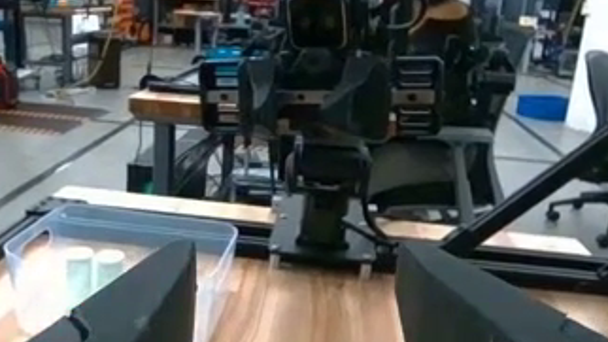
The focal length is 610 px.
Taking depth into account, the spot at (6, 203) and the spot at (590, 2) are 4.18 meters apart.
Taking depth into account, the spot at (29, 116) and the spot at (584, 195) are 4.02 meters apart.
Taking depth into account, the spot at (365, 325) and the spot at (488, 246) are 0.26 meters apart.
The image puts the spot at (488, 246) at a depth of 0.81 meters.
Seen from the camera, the spot at (365, 325) lies at a depth of 0.63 meters.
In this image, the depth of the spot at (29, 116) is roughly 4.77 meters.
